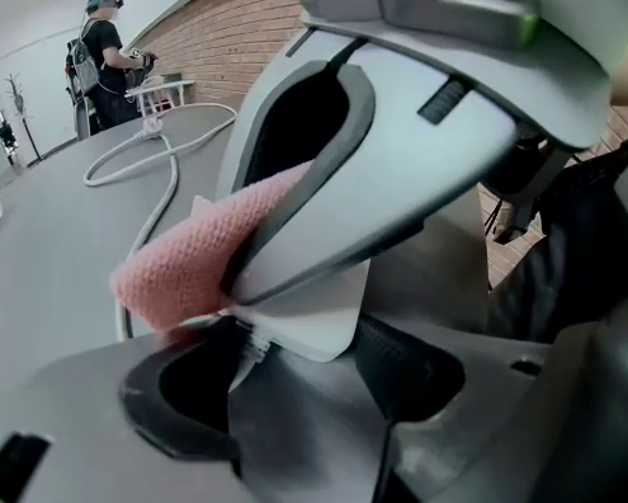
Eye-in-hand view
Operator: How far off is the point at (338,375) from whoever took this picture?
Robot: Roughly 4.0 inches
Operator: Which has the larger depth value, the point at (452,285) or the point at (289,186)?
Robot: The point at (452,285)
Operator: Which of the two, the point at (294,238) or the point at (145,85), is further from the camera?
Robot: The point at (145,85)
Operator: How far into the scene is the point at (239,127), counting from the camera?
Robot: Roughly 3.4 inches
Operator: Estimate, in the real 3D scene, the distance from the point at (289,186) to the point at (145,85).
Robot: Roughly 83.2 inches
